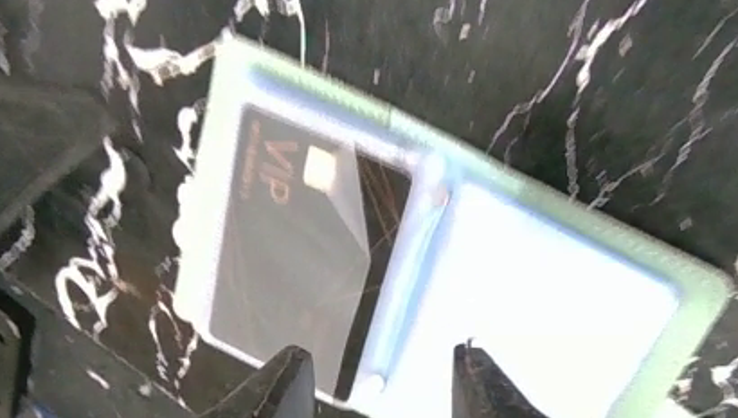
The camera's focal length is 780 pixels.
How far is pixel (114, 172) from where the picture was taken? Around 286 mm
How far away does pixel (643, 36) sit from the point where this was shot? Around 183 mm
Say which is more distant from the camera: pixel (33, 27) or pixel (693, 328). Pixel (33, 27)
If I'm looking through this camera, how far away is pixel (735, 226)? Around 186 mm
